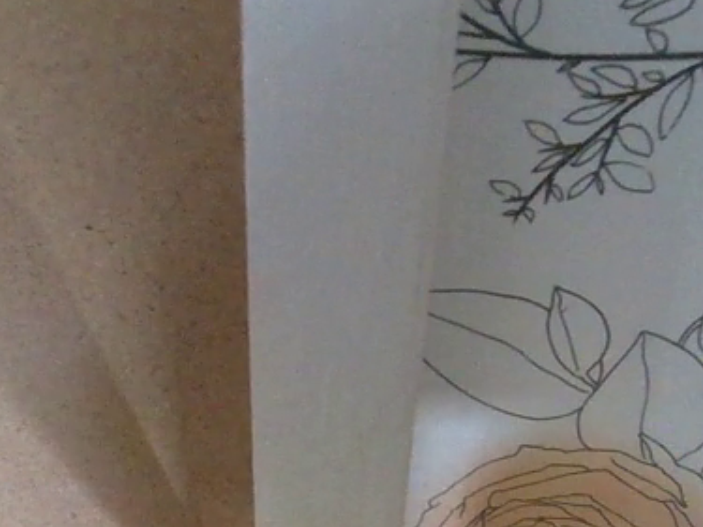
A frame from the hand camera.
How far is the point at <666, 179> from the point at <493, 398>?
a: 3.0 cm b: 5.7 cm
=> a
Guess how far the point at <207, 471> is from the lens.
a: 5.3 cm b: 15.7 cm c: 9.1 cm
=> c
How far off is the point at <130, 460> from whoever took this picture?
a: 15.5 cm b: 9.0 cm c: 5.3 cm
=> b
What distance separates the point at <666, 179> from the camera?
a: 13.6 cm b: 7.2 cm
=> b
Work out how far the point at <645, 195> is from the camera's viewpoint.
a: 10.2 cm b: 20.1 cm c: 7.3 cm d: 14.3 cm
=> c
